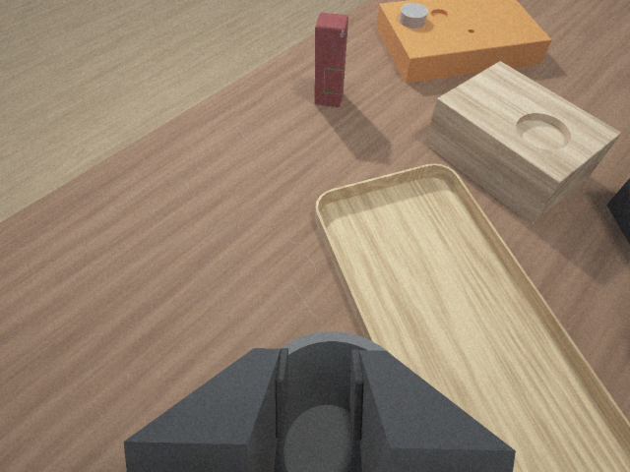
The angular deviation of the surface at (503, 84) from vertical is 90°.
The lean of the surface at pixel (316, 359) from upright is 3°.
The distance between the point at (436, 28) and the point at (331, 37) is 12.8 cm.
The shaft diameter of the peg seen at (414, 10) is 2.4 cm.
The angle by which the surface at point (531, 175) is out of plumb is 0°.
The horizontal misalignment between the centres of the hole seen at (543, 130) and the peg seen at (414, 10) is 17.4 cm.
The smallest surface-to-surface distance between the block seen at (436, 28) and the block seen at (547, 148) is 4.3 cm.
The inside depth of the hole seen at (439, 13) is 0.4 cm.
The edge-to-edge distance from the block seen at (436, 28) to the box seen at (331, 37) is 5.6 cm.
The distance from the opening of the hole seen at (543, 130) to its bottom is 0.6 cm.
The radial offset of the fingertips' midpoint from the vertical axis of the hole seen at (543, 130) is 24.2 cm.
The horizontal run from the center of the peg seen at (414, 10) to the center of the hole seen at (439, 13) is 2.9 cm.
